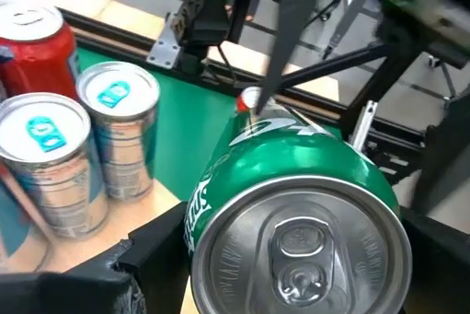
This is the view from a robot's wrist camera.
Prompt: From the jaws, how far left or right is the red can at (22, 30)? Reply in plain English.
Response: Centering the tool tip on the red can at (22, 30) calls for a sideways translation of 18.4 centimeters left.

Prompt: What's the forward offset of the red can at (22, 30) from the fingertips along the tool axis? Reply in plain English.
Response: The fingertips would draw even with the red can at (22, 30) after a forward move of 14.4 centimeters.

Prompt: Say how far the tool tip is from the green soda can at (295, 238). Reply in plain English.
Response: The green soda can at (295, 238) is located 3.8 centimeters from the end effector's fingertips.

